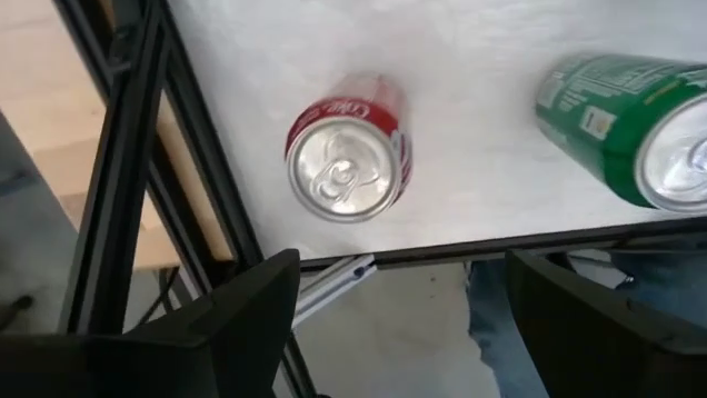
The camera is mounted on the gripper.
Measure how far the spot at pixel [494, 21] and the red can at [345, 166] are from each other.
Answer:
Close to 158 mm.
the depth at the red can at [345, 166]?
Answer:
173 mm or so.
Which has more distance from the camera: the green can at [631, 122] or the spot at pixel [494, 21]?
Answer:
That would be the spot at pixel [494, 21].
Camera-wise, the spot at pixel [647, 55] or the spot at pixel [681, 221], which is closer?
Answer:
That would be the spot at pixel [647, 55].
Depth difference? the spot at pixel [412, 182] vs. the spot at pixel [132, 20].
Answer:
Around 72 mm, I think.
What's the camera depth reading for the spot at pixel [321, 335]?
Answer:
Maybe 1435 mm.
For this image, determine the depth of the spot at pixel [488, 95].
Answer:
Looks like 263 mm.
